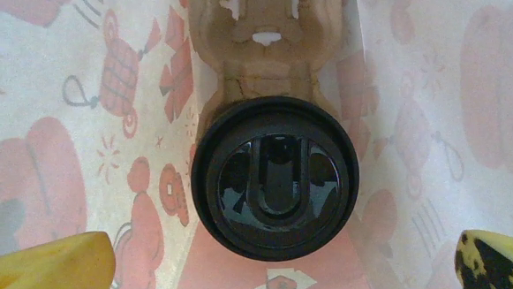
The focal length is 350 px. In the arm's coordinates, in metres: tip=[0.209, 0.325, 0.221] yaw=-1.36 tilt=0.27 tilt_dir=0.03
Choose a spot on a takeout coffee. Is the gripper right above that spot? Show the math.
Takeout coffee: at (275, 177)
Spot straight below the gripper: (274, 160)
Offset right in the image ≈ 0.000 m
Offset up in the image ≈ -0.008 m
Image right, in the arm's axes = (cos(yaw), sin(yaw)) = (cos(-1.36), sin(-1.36)) = (0.209, -0.978)
Image up, in the arm's axes = (-sin(yaw), cos(yaw)) = (0.978, 0.209)
Move = offset right × image right + offset up × image up = 0.000 × (0.209, -0.978) + (-0.008) × (0.978, 0.209) = (-0.008, -0.002) m
New position = tip + move = (0.209, 0.325) + (-0.008, -0.002) = (0.201, 0.323) m
Length of the move = √((-0.008)² + (-0.002)²) = 0.008 m
Lined up (within 0.02 m)? 0.008 < 0.02, so yes
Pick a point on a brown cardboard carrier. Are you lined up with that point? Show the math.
Brown cardboard carrier: at (265, 2)
Spot straight below the gripper: (274, 160)
Offset right in the image ≈ -0.002 m
Offset up in the image ≈ 0.089 m
Image right, in the arm's axes = (cos(yaw), sin(yaw)) = (cos(-1.36), sin(-1.36)) = (0.209, -0.978)
Image up, in the arm's axes = (-sin(yaw), cos(yaw)) = (0.978, 0.209)
Move = offset right × image right + offset up × image up = -0.002 × (0.209, -0.978) + 0.089 × (0.978, 0.209) = (0.087, 0.021) m
New position = tip + move = (0.209, 0.325) + (0.087, 0.021) = (0.296, 0.346) m
Length of the move = √(0.087² + 0.021²) = 0.089 m
Lined up (within 0.02 m)? 0.089 ≥ 0.02, so no
